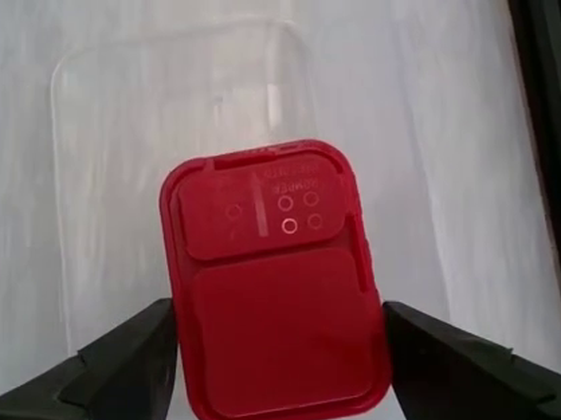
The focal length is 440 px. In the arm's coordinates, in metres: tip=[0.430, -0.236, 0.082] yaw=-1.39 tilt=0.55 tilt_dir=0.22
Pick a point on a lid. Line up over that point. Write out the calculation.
Lid: at (281, 322)
Where the gripper would land: (283, 318)
Offset right in the picture ≈ -0.001 m
Offset up in the picture ≈ -0.002 m
Picture right, in the arm's axes = (cos(yaw), sin(yaw)) = (cos(-1.39), sin(-1.39)) = (0.180, -0.984)
Picture up, in the arm's axes = (-sin(yaw), cos(yaw)) = (0.984, 0.180)
Move = offset right × picture right + offset up × picture up = -0.001 × (0.180, -0.984) + (-0.002) × (0.984, 0.180) = (-0.002, 0.001) m
New position = tip + move = (0.430, -0.236) + (-0.002, 0.001) = (0.428, -0.235) m
Distance to move = √((-0.002)² + 0.001²) = 0.002 m
Already lined up (within 0.02 m)? 0.002 < 0.02, so yes
